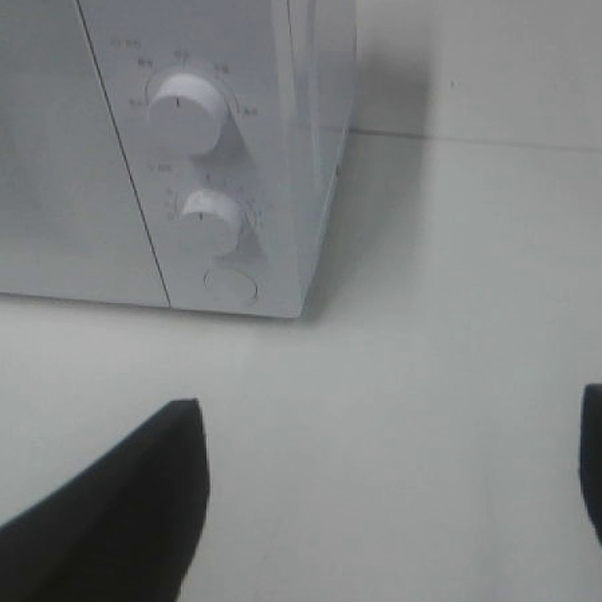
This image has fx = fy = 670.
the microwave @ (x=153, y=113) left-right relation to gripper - left
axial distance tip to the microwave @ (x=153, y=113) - 9.4 inches
